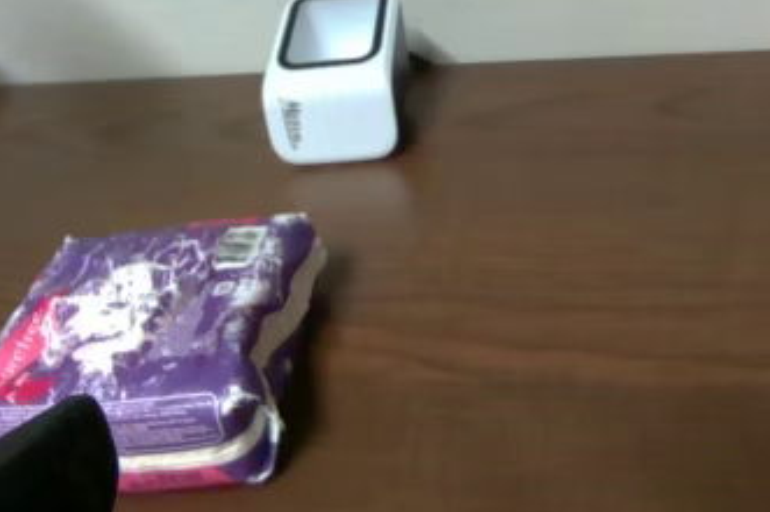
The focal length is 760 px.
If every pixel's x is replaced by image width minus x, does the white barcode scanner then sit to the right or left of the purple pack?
left
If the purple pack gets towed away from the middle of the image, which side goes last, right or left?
right
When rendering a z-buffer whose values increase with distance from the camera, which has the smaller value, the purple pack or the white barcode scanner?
the purple pack
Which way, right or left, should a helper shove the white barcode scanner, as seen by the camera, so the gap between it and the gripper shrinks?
right
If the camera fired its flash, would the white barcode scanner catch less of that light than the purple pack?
yes
